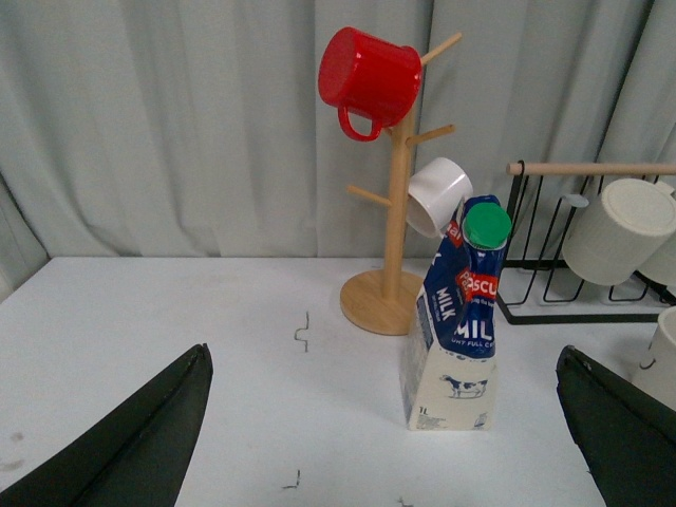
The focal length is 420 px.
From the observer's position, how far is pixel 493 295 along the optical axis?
0.283 meters

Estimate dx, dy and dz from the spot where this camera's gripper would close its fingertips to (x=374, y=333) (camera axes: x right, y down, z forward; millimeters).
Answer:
(34, 64, 390)

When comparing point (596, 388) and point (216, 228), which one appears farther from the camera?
point (216, 228)

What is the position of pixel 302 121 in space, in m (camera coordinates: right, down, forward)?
(-0.042, -0.163, 0.498)

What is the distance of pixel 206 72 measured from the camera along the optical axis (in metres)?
0.454

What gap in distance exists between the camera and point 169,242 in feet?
1.991

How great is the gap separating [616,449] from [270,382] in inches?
14.81

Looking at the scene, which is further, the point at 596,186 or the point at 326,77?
the point at 596,186

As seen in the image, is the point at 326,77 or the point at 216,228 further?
the point at 216,228

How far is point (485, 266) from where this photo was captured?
0.934 ft

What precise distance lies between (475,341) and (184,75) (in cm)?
41.3

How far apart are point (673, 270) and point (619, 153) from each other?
0.156 meters

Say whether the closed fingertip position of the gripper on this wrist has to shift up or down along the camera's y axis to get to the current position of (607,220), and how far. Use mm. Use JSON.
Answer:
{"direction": "up", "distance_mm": 61}

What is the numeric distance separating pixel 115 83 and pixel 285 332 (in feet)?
1.097

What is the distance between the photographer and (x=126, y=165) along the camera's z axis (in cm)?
51.8

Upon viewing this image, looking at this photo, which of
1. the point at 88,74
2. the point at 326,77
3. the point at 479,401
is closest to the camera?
the point at 479,401

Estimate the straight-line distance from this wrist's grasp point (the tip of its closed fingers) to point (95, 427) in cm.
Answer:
5.9

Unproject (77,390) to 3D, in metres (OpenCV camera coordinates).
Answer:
(-0.259, 0.130, 0.416)

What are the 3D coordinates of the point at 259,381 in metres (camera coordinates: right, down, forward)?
(-0.080, 0.124, 0.428)

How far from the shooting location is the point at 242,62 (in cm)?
45.2

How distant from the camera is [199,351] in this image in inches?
3.70

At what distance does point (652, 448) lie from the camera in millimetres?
74

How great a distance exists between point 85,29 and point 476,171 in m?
0.467

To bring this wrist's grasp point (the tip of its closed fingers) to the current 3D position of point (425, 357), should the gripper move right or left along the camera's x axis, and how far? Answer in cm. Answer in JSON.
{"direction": "right", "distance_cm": 6.0}

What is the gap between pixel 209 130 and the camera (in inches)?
19.33

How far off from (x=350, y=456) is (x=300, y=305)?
218 millimetres

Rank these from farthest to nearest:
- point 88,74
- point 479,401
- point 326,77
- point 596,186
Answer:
point 596,186 > point 88,74 > point 326,77 > point 479,401
